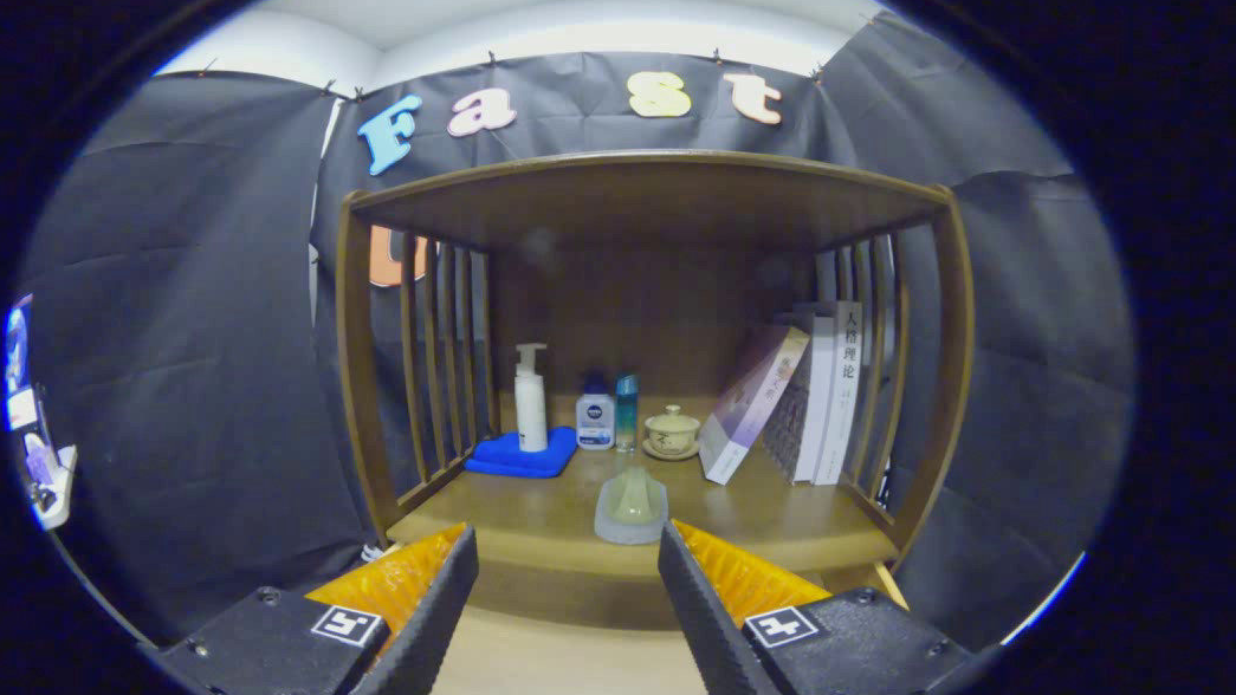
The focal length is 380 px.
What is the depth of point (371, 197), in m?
0.286
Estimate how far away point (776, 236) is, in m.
0.417
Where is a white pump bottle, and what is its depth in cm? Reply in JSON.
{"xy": [525, 382], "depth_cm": 56.1}
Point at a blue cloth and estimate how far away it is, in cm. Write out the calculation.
Location: (499, 459)
Edge pixels: (468, 461), (575, 449)
Apparent size = √((575 - 468)² + (461 - 449)²) = 108 px
True size ≈ 15.8 cm
Distance = focal length · true size / apparent size = 380 · 15.8 / 108 = 55.6 cm
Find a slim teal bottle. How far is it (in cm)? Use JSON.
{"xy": [626, 414], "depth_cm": 57.9}
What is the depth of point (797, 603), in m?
0.073
